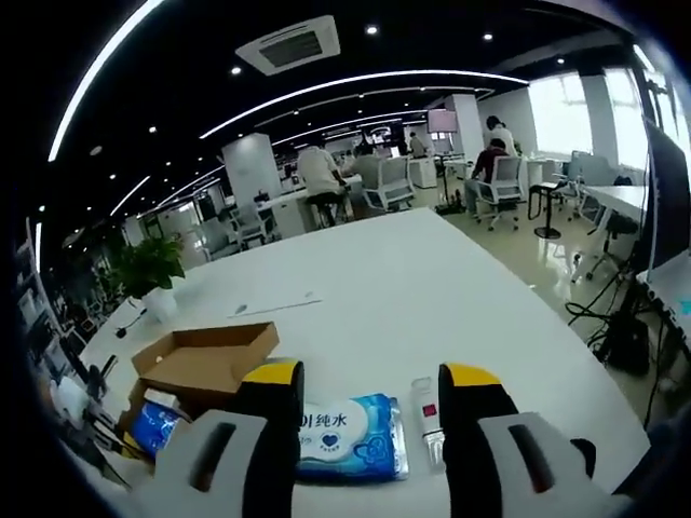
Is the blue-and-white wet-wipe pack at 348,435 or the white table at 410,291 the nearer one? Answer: The blue-and-white wet-wipe pack is nearer the lens.
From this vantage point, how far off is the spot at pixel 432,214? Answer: Depth: 0.952 m.
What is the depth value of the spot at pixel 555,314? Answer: Around 0.303 m.
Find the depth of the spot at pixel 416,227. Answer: Roughly 0.846 m from the viewpoint.
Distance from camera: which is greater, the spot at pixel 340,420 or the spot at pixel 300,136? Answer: the spot at pixel 300,136
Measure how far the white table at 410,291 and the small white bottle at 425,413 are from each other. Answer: Around 0.300 m, point to point.
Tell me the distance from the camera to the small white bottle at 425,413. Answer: I'd estimate 0.211 m.
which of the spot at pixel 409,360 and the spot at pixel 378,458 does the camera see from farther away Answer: That's the spot at pixel 409,360.
